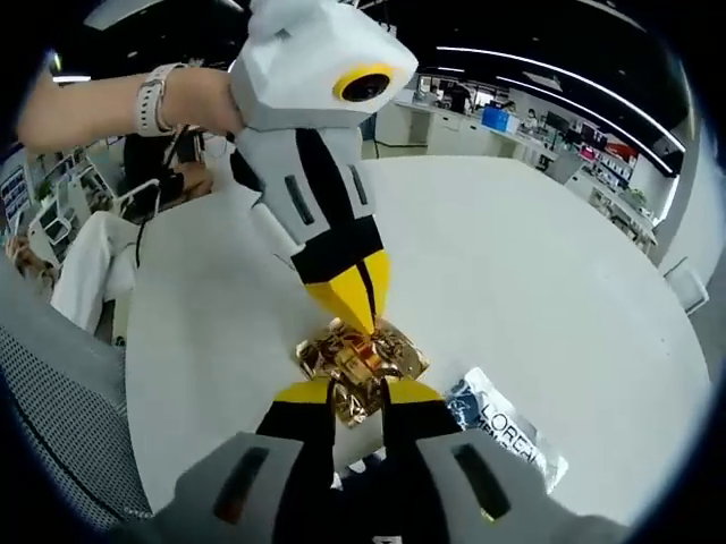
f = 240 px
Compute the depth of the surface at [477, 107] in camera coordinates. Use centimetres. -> 394.3 cm
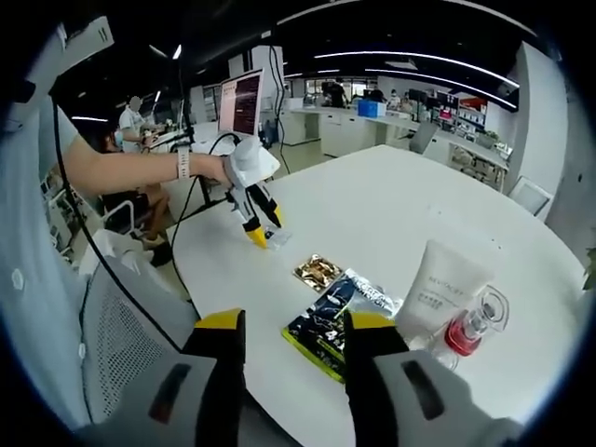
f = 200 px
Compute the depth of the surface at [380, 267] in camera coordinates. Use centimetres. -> 32.6 cm
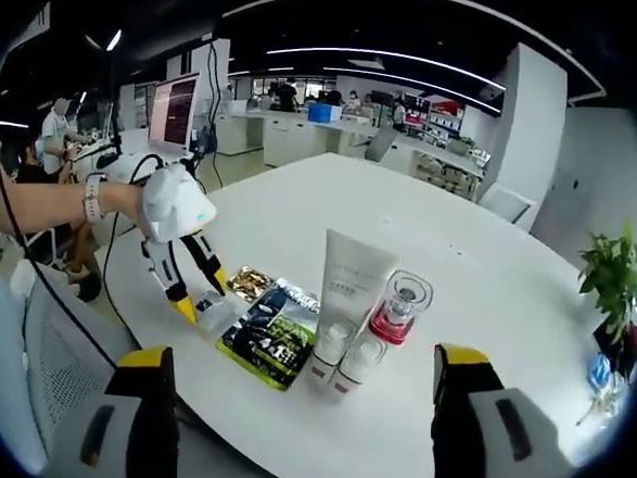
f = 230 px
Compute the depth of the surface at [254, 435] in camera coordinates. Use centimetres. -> 17.3 cm
